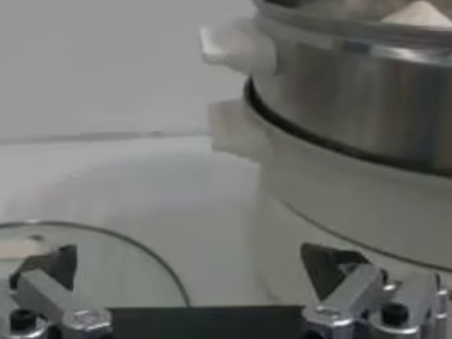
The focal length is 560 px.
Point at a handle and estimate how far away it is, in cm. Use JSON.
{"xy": [234, 46], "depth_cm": 34.8}
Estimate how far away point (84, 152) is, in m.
0.688
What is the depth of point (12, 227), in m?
0.523
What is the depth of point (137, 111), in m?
0.718
